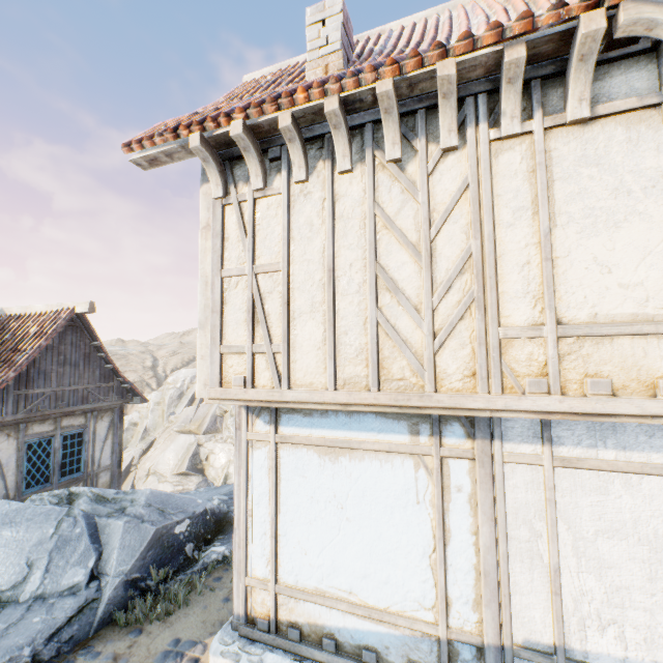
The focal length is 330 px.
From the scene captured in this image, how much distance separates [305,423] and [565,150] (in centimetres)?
376

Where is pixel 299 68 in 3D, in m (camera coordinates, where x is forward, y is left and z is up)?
(5.68, 0.54, 4.50)

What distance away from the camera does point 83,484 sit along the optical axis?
9.80 m

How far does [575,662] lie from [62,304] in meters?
12.4

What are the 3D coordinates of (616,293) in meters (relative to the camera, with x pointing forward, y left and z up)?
(2.62, -2.26, 0.30)

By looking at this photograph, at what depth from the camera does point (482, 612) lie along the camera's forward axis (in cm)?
329

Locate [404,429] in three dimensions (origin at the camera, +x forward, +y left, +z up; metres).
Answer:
(3.69, -0.81, -1.09)

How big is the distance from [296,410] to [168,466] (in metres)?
32.3

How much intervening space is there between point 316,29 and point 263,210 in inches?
111

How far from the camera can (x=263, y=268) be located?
3.75 m

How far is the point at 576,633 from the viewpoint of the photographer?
303 centimetres

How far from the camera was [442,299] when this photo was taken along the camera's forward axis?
308 centimetres

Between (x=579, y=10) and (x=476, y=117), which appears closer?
(x=579, y=10)

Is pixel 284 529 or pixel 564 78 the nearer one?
pixel 564 78

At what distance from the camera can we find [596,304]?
2666mm

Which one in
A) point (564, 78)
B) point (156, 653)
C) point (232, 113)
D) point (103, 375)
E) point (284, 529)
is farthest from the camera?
point (103, 375)

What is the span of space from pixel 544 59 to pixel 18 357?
11.5 metres

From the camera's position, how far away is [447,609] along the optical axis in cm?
340

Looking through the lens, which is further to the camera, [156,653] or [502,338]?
[156,653]

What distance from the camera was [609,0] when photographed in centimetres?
234

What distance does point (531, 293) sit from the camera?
9.28 feet

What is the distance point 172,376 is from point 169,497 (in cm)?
3709

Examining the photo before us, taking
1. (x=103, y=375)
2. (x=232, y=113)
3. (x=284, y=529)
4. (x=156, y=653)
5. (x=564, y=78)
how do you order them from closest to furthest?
1. (x=564, y=78)
2. (x=232, y=113)
3. (x=284, y=529)
4. (x=156, y=653)
5. (x=103, y=375)
